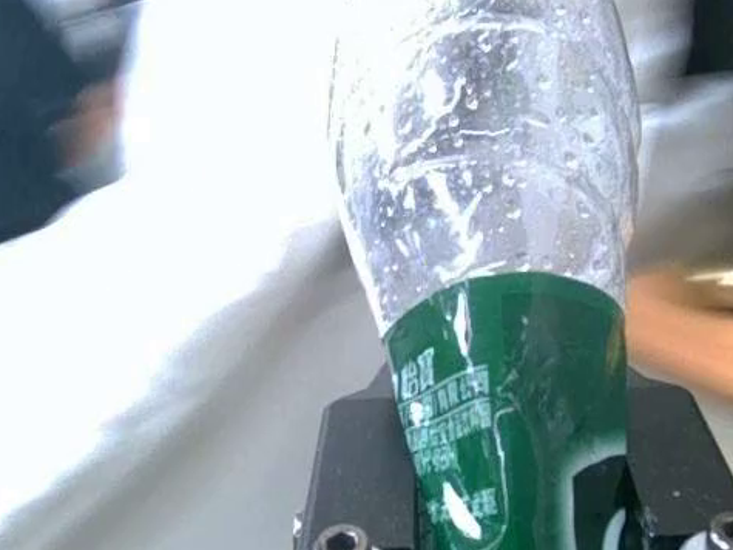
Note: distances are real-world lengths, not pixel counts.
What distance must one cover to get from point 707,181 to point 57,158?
1.696ft

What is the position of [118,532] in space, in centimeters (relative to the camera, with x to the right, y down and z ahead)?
(-19.0, 14.9, 58.2)

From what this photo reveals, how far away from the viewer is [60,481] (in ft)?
1.810

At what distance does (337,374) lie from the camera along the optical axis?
63.6 centimetres

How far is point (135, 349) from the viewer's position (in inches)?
22.03

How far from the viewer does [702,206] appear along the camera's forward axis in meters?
0.638

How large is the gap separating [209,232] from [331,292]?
0.105m

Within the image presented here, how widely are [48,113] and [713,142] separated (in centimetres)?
52.5

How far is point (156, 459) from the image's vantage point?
582 millimetres

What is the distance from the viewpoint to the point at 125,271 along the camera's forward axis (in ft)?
1.838

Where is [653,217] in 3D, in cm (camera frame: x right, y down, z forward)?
(25.1, -3.8, 64.1)

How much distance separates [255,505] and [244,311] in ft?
0.429

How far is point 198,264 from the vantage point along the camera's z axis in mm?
569

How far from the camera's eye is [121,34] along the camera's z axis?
0.487 meters
